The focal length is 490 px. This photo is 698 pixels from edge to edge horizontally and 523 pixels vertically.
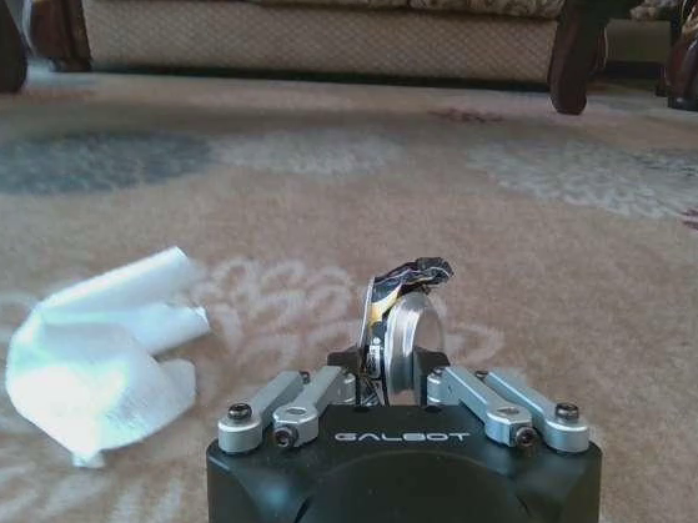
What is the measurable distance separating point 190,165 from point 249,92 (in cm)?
80.6

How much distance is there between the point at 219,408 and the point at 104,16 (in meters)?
1.757

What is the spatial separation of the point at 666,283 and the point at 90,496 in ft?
1.532

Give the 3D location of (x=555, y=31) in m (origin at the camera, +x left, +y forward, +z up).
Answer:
(-0.715, 1.650, 0.799)

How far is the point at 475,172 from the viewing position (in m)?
0.752

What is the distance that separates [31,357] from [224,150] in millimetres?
603

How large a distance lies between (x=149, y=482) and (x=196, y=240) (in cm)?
29.2

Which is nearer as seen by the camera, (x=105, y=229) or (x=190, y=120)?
(x=105, y=229)

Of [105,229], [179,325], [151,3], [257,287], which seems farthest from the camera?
[151,3]

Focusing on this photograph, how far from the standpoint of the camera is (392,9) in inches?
63.24

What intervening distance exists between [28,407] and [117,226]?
0.290 m

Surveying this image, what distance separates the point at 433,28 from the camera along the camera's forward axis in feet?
5.352

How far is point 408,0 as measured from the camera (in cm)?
158.1

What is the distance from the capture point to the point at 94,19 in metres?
1.604

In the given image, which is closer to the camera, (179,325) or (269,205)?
(179,325)

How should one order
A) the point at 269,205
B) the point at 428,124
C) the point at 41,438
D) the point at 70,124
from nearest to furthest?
the point at 41,438 → the point at 269,205 → the point at 70,124 → the point at 428,124

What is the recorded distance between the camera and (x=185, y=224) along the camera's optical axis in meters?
0.528

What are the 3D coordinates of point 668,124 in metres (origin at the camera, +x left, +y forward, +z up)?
(-0.855, 1.266, 0.368)

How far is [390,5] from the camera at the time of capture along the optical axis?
1.596 m

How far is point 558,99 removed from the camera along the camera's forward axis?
132.3cm

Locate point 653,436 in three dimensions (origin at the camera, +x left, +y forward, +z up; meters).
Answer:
(-0.172, 0.271, -0.099)

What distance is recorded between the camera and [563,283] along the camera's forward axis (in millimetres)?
432
